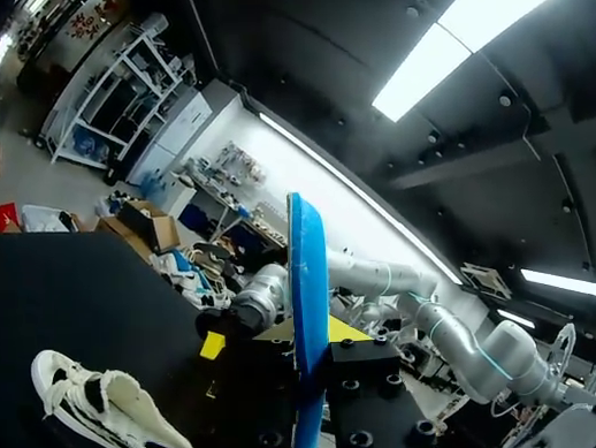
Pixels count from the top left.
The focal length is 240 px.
How far from the camera would you say the insole at pixel <310, 293> is?
[a] 8 centimeters
[b] 5 centimeters
a
Report the depth value at the surface at <316, 333>.
[a] 4 centimeters
[b] 8 centimeters
[c] 16 centimeters
[d] 2 centimeters
b
Hey, which is nearer the camera, the surface at <242, 68> or the surface at <183, 403>?
[a] the surface at <183, 403>
[b] the surface at <242, 68>
a
Give the depth of the surface at <470, 310> relative to the camera.
[a] 998 centimeters
[b] 482 centimeters
b
I need to know which is nearer the camera, the surface at <204, 38> or the surface at <451, 395>.
[a] the surface at <451, 395>
[b] the surface at <204, 38>
b
What's the distance to the surface at <463, 133> from the camera position?
[a] 125 centimeters
[b] 459 centimeters
[c] 65 centimeters
[d] 240 centimeters
d
